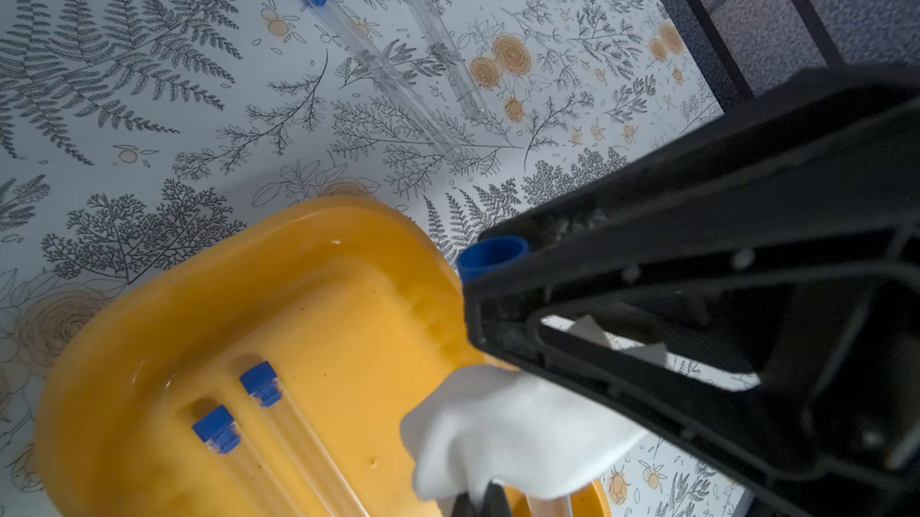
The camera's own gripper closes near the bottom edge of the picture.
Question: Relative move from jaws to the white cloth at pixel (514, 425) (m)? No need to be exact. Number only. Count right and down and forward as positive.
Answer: [+0.01, -0.02, +0.01]

